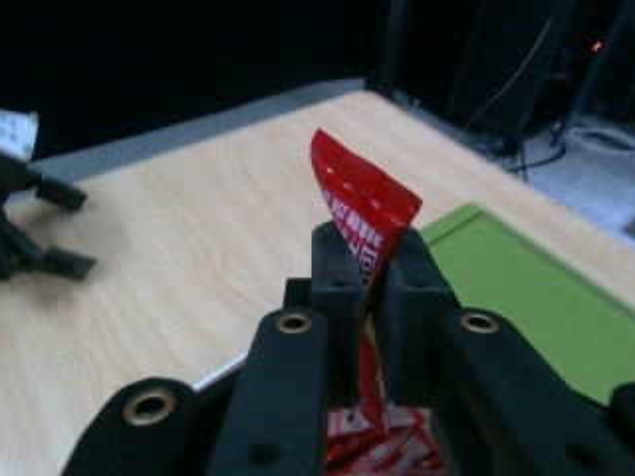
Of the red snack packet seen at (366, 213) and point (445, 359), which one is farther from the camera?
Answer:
red snack packet seen at (366, 213)
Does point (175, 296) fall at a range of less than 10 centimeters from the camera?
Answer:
Nope
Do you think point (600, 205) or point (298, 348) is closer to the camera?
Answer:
point (298, 348)
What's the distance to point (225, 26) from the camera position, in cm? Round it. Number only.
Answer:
103
